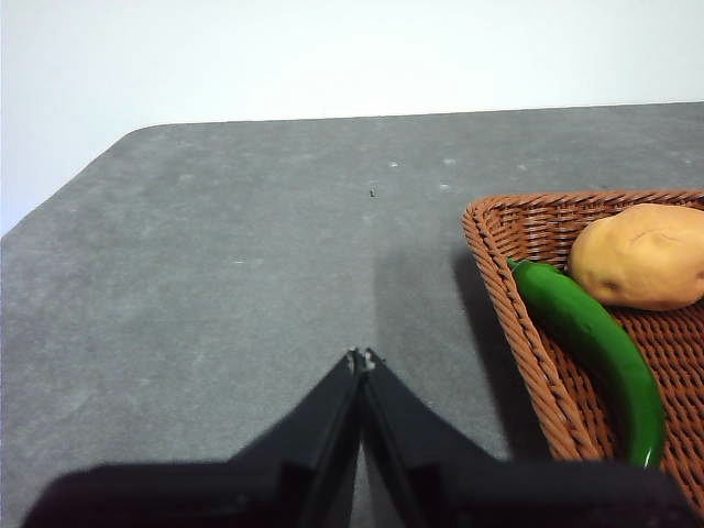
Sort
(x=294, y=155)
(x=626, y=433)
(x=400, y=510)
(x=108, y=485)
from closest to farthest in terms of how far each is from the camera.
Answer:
(x=108, y=485), (x=400, y=510), (x=626, y=433), (x=294, y=155)

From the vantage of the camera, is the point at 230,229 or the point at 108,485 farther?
the point at 230,229

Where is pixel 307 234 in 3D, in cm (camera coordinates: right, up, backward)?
(-4.7, 2.7, -44.5)

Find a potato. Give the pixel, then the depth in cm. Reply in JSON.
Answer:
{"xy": [644, 256], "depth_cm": 28.6}

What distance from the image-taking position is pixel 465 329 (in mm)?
330

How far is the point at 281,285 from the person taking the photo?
378 millimetres

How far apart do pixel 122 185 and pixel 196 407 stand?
36.1 centimetres

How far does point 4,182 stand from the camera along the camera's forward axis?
2.535 ft

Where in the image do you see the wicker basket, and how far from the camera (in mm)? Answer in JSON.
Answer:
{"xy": [501, 281], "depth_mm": 265}

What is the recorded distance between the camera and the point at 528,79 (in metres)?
0.734

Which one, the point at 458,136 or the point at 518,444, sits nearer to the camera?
the point at 518,444

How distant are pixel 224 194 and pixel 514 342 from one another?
380mm

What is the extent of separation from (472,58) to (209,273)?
0.520 m

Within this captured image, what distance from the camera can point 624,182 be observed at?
0.520 m

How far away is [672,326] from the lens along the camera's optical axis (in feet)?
1.001

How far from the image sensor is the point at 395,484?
0.082 meters

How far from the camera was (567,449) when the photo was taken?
178 millimetres

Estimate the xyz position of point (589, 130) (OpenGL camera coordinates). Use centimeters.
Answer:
(30.0, 17.7, -66.0)

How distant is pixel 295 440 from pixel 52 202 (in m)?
0.540
